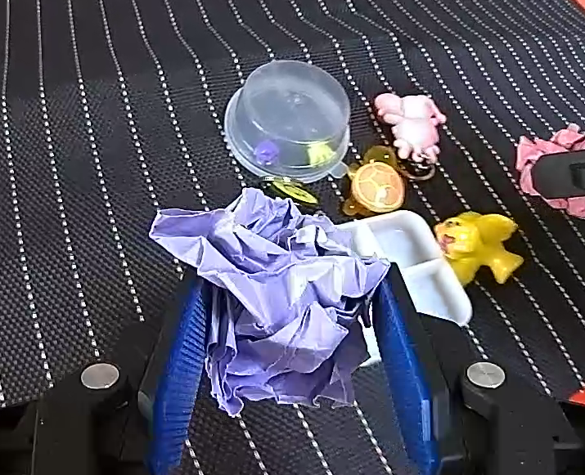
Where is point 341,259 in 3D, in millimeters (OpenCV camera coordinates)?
(11, 5, 114)

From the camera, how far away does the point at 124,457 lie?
0.070 metres

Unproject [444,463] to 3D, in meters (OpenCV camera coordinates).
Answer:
(0.023, 0.036, 0.070)

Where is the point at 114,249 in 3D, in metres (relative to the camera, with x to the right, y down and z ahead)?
(-0.070, 0.006, 0.192)

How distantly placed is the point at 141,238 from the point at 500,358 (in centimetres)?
15.7

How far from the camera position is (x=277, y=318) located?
0.105 meters

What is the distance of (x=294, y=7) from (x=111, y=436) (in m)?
0.290

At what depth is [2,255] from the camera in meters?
0.179

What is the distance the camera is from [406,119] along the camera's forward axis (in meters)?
0.240

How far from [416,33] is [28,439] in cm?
31.5

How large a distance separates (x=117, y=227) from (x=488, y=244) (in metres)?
0.155

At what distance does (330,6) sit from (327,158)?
0.453ft

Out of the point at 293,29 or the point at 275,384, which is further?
the point at 293,29

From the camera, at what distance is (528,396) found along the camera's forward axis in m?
0.075

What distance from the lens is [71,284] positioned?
18.1cm

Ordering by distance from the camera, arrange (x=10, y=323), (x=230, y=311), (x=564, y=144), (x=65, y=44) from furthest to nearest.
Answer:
(x=65, y=44), (x=564, y=144), (x=10, y=323), (x=230, y=311)

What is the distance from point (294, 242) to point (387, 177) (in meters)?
0.120

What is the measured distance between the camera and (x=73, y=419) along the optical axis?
7.0 cm

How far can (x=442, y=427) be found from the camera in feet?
0.245

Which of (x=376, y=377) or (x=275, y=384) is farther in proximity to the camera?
(x=376, y=377)

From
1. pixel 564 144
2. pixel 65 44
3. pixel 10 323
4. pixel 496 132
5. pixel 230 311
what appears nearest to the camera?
pixel 230 311

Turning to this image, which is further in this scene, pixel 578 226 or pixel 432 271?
pixel 578 226

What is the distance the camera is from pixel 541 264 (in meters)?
0.230
